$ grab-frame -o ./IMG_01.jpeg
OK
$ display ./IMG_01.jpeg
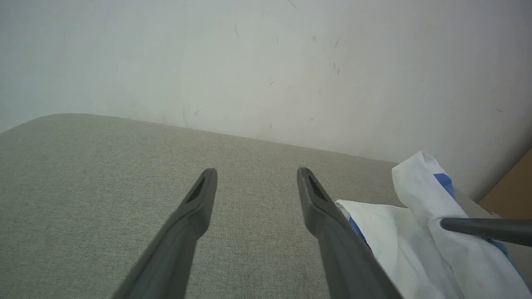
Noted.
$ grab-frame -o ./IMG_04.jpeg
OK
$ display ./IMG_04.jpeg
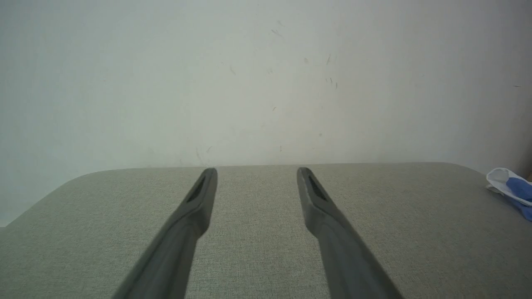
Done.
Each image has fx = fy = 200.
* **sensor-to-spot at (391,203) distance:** 358 millimeters
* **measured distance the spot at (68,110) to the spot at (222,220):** 569 millimeters
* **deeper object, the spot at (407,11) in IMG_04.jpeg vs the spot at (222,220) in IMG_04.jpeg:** the spot at (407,11) in IMG_04.jpeg
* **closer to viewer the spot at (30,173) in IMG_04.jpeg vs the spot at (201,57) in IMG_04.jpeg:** the spot at (201,57) in IMG_04.jpeg
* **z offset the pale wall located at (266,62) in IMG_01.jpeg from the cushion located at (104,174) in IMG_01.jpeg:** 267 millimeters
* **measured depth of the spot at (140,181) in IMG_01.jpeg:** 285 millimeters
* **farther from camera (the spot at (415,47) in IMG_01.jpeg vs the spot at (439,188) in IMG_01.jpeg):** the spot at (415,47) in IMG_01.jpeg
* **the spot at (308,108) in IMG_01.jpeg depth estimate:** 627 millimeters
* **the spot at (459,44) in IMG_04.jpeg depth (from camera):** 571 millimeters
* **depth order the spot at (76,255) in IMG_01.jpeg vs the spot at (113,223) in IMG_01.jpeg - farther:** the spot at (113,223) in IMG_01.jpeg
